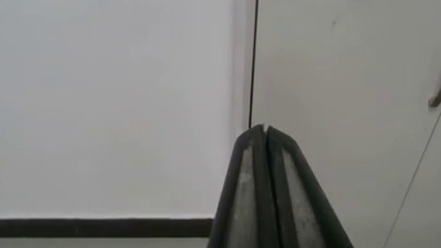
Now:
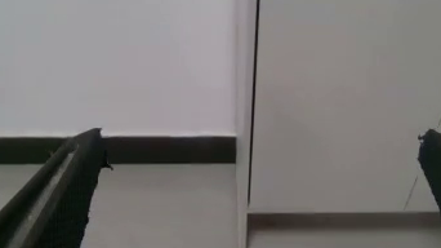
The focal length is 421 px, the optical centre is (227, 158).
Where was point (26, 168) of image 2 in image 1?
[55, 240]
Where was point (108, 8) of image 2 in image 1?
[129, 134]
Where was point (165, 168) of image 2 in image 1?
[170, 241]
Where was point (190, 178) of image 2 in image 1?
out of view
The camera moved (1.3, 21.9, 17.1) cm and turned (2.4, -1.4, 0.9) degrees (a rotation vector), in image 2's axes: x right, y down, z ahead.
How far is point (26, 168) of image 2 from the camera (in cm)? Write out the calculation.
Match in image 1: (55, 240)
Lens distortion: small
With the camera's turn undone = (55, 240) rotated by (-2.4, 1.4, -0.9) degrees = (67, 260)
Disparity in y = 260 - 168 = 92 px
Pixels from centre = 260 - 158 = 102 px
Depth = (focal length × move down - pixels from centre × move ahead) / disparity = (421 × 21.9 - 102 × 17.1) / 92 = (9219.9 - 1744.2) / 92 = 7475.7 / 92 = 81.3 cm
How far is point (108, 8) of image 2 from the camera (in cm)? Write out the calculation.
Match in image 1: (129, 134)
Lens distortion: small
With the camera's turn undone = (129, 134) rotated by (-2.4, 1.4, -0.9) degrees = (140, 153)
Disparity in y = 153 - 8 = 145 px
Pixels from centre = 153 - 158 = -5 px
Depth = (focal length × move down - pixels from centre × move ahead) / disparity = (421 × 21.9 - (-5) × 17.1) / 145 = (9219.9 - (-85.5)) / 145 = 9305.4 / 145 = 64.2 cm
